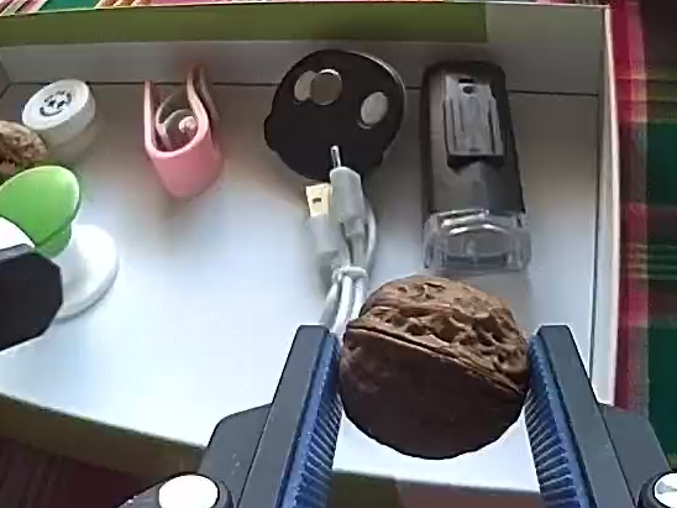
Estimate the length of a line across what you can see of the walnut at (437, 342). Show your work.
True span ≈ 2.8 cm
Edge pixels: (424, 456), (445, 279)
Span in pixels = sqrt((445 - 424)^2 + (456 - 279)^2) = 178 px
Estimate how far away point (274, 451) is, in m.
0.087
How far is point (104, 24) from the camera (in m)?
0.253
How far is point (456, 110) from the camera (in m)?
0.209
